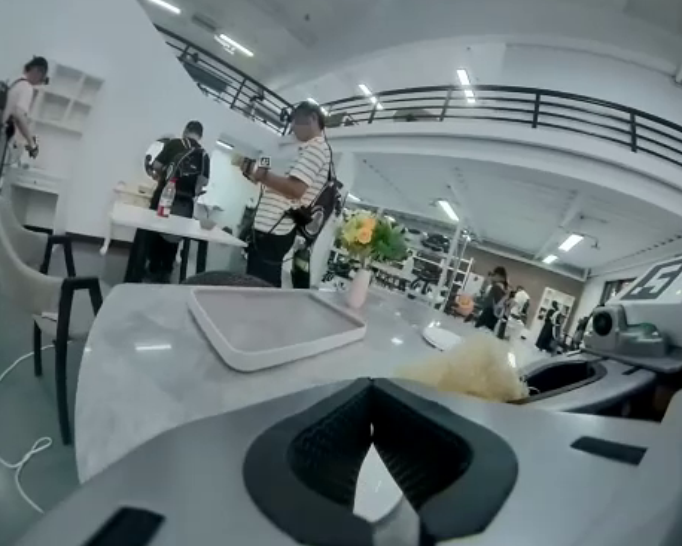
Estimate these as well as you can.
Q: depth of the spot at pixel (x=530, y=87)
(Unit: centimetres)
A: 180 centimetres.
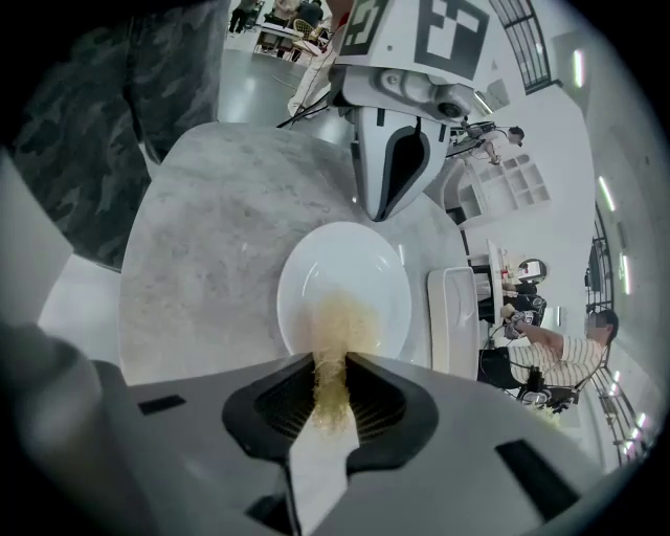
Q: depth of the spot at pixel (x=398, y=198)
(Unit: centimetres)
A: 13 centimetres.
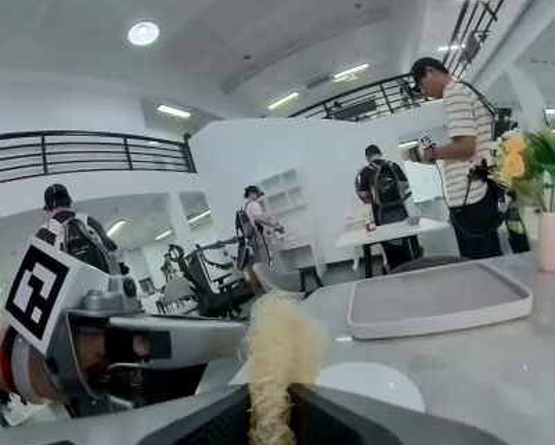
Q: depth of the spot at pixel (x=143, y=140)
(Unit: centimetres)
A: 366 centimetres.
